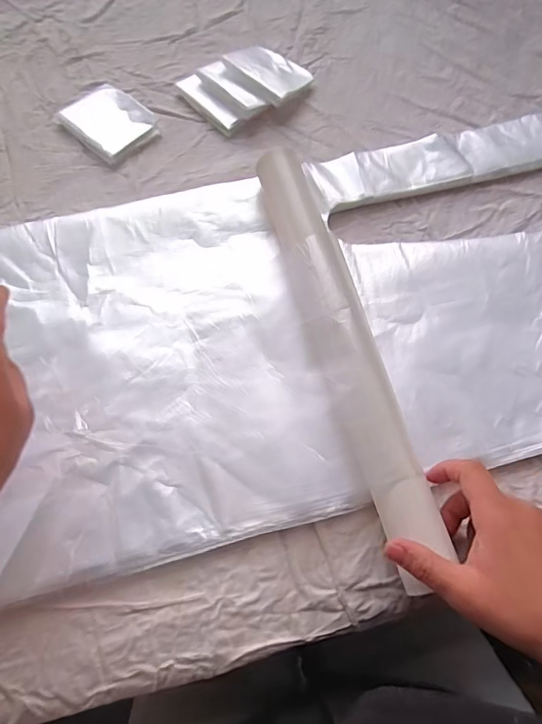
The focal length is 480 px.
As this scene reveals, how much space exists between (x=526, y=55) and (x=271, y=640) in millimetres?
632

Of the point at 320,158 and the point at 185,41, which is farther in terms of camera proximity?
the point at 185,41

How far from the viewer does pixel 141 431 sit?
1.194ft

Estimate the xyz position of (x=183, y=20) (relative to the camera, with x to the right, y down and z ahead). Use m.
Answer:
(-0.098, -0.383, 0.543)

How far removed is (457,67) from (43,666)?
2.177 feet

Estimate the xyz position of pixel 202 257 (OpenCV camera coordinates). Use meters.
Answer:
(-0.059, -0.091, 0.423)

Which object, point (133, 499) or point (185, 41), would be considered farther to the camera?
point (185, 41)

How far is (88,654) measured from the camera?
32.4 cm

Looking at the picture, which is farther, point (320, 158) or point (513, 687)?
point (320, 158)

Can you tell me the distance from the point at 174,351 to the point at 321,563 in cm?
19.3

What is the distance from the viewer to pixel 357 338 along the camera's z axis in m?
0.363

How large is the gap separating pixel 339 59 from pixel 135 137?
0.242 m

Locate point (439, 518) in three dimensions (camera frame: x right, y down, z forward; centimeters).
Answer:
(11.2, 10.4, 32.2)

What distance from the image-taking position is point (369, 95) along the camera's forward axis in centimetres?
51.1

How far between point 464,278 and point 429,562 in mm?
244

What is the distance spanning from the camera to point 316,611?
0.338 meters

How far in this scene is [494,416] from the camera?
0.376 metres

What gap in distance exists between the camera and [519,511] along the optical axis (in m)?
0.288

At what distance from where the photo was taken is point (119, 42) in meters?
0.528

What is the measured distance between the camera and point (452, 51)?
21.11 inches

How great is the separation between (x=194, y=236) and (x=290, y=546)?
0.271 meters

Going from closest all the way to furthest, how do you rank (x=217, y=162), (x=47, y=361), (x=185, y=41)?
(x=47, y=361)
(x=217, y=162)
(x=185, y=41)

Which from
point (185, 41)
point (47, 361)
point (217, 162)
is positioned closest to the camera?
point (47, 361)
